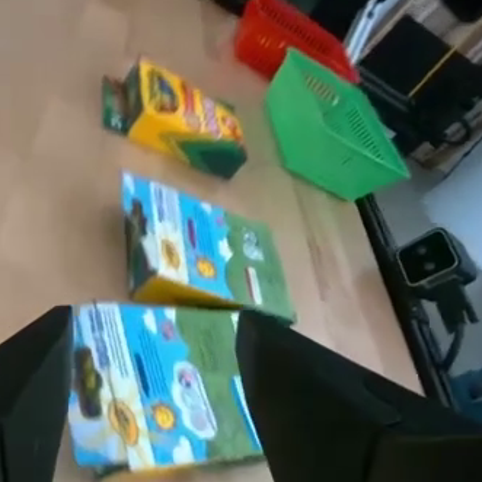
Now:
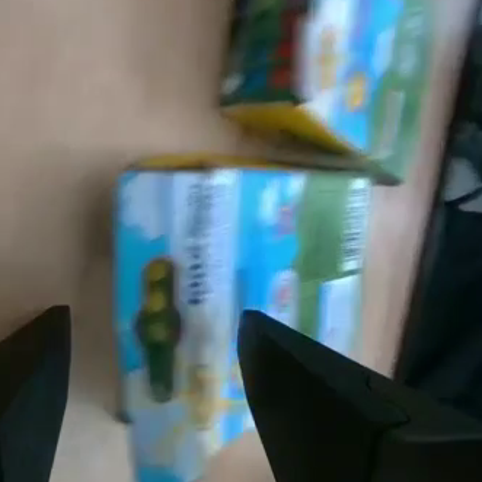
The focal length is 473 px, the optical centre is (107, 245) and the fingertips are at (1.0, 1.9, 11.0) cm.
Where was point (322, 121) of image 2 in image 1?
[179, 282]
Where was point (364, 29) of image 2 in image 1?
[202, 240]
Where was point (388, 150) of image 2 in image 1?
[258, 299]
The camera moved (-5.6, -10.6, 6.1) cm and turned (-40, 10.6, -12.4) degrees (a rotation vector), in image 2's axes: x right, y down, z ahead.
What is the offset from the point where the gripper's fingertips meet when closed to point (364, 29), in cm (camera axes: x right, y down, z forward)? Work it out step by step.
Match in image 1: (202, 240)
Lens distortion: small
Without the rotation = (202, 240) rotated by (40, -10.6, 12.4) degrees = (167, -133)
Disparity in x = 167 - 364 = -197 px
Pixels from centre = 167 - 107 = 60 px
Depth = (focal length * move right - pixels from centre * move ahead) / disparity = (473 * (-5.6) - 60 * 6.1) / (-197) = (-2648.8 - 366) / (-197) = -3014.8 / (-197) = 15.3 cm
Right of the camera = (x - centre x) * depth / focal length = (364 - 107) * 15.3 / 473 = 8.3 cm
Down from the camera = (y - centre y) * depth / focal length = (29 - 245) * 15.3 / 473 = -7.0 cm
Offset = (right, down, depth) - fingertips = (8.3, -7.0, 15.3) - (1.0, 1.9, 11.0) = (7.3, -8.9, 4.3) cm
Between the fingers? no
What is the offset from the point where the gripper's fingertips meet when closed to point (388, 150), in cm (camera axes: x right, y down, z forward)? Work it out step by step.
Match in image 1: (258, 299)
Lens distortion: small
Without the rotation = (258, 299) rotated by (40, -10.6, 12.4) degrees = (203, -31)
Disparity in x = 203 - 388 = -185 px
Pixels from centre = 203 - 107 = 96 px
Depth = (focal length * move right - pixels from centre * move ahead) / disparity = (473 * (-5.6) - 96 * 6.1) / (-185) = (-2648.8 - 585.6) / (-185) = -3234.4 / (-185) = 17.5 cm
Right of the camera = (x - centre x) * depth / focal length = (388 - 107) * 17.5 / 473 = 10.4 cm
Down from the camera = (y - centre y) * depth / focal length = (150 - 245) * 17.5 / 473 = -3.5 cm
Offset = (right, down, depth) - fingertips = (10.4, -3.5, 17.5) - (1.0, 1.9, 11.0) = (9.4, -5.4, 6.5) cm
Between the fingers? no
